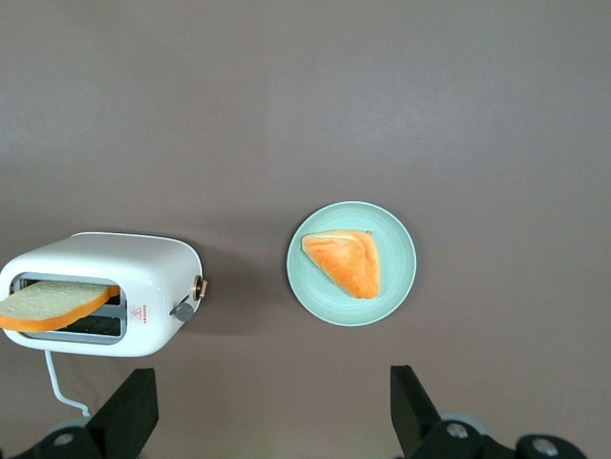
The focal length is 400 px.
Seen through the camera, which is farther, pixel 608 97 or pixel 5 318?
pixel 608 97

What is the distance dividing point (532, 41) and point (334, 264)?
17.10 inches

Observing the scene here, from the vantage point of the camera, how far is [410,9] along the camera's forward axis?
0.570 metres

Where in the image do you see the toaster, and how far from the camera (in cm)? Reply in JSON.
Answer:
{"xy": [124, 271], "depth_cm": 48.5}

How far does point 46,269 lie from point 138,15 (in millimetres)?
387

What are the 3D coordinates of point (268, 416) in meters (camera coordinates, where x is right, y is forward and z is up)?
(-0.064, 0.683, -0.322)

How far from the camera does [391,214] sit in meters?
0.610

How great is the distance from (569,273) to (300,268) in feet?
1.400

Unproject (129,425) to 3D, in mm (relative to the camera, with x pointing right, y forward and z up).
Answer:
(-52, 116, -58)

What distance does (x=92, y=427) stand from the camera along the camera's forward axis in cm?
10.4

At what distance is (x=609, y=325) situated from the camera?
0.640m

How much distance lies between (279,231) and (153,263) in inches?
7.86

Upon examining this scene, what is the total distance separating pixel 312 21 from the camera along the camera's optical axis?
1.890 feet

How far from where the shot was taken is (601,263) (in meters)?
0.624

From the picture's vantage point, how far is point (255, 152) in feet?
1.999

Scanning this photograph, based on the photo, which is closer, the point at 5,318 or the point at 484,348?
the point at 5,318

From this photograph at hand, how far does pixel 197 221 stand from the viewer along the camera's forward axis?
63.0 centimetres

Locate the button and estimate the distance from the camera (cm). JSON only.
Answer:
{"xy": [182, 310], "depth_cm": 50.9}

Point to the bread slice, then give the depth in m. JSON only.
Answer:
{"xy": [51, 303], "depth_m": 0.453}

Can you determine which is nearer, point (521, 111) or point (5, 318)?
point (5, 318)
